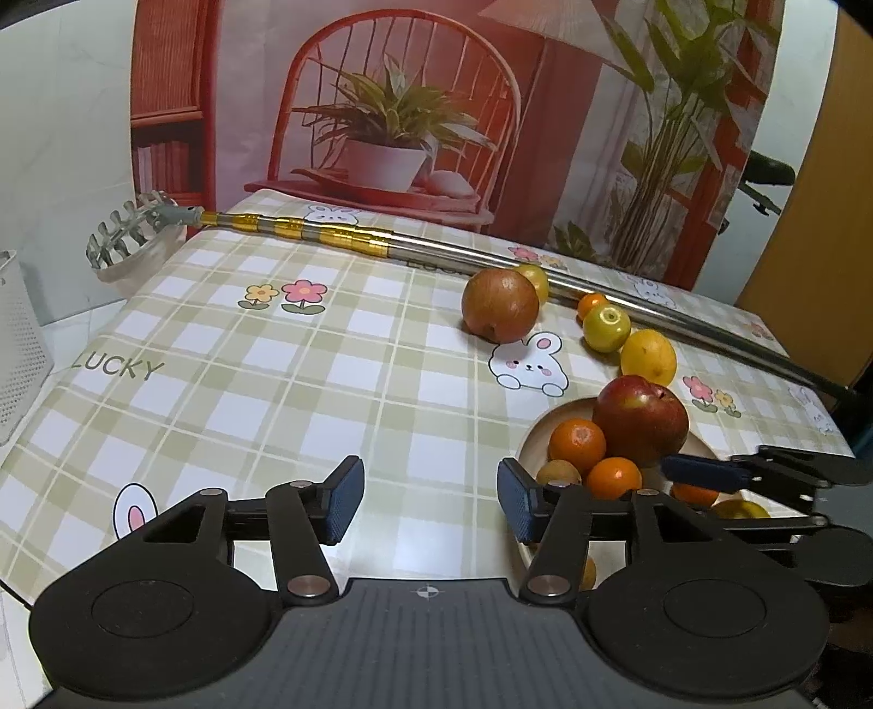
**Question:** I'm curious how wide the small brown fruit at [498, 304] is. Reply in plain English.
**Answer:** In reality, the small brown fruit at [498, 304] is 6.4 cm wide.

